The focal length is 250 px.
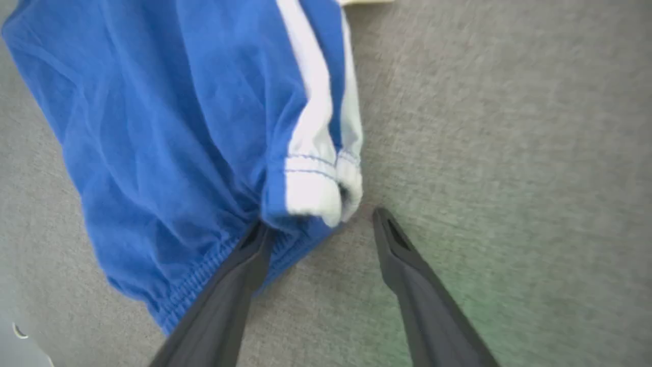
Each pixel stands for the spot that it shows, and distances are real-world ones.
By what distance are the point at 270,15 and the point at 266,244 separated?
0.082m

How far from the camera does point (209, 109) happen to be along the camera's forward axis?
98mm

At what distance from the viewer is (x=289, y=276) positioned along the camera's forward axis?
113mm

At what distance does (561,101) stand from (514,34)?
33 mm

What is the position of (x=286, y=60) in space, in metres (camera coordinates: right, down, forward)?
(-0.014, -0.043, 0.086)

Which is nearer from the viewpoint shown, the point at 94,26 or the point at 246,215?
the point at 246,215

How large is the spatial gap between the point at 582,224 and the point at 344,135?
3.65 inches

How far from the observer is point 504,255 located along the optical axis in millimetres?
93

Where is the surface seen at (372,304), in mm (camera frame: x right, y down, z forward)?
(20, 50, 104)

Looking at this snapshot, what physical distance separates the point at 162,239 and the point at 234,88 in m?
0.071

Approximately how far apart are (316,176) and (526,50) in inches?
3.90

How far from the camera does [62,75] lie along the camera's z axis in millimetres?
140

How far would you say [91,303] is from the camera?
14.6 cm

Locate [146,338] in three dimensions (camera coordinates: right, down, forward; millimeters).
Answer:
(-99, 86, 135)

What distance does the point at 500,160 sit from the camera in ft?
0.311

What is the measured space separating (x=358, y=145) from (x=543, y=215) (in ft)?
0.239

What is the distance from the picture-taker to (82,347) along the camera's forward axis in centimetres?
15.2

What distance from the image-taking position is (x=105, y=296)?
0.466 ft

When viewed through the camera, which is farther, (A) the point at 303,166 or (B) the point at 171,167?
(B) the point at 171,167

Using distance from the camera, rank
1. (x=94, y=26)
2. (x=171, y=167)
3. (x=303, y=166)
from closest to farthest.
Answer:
(x=303, y=166)
(x=171, y=167)
(x=94, y=26)

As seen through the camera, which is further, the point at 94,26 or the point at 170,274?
the point at 94,26

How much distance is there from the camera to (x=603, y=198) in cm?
8.6

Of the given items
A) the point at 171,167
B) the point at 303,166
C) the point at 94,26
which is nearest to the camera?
the point at 303,166
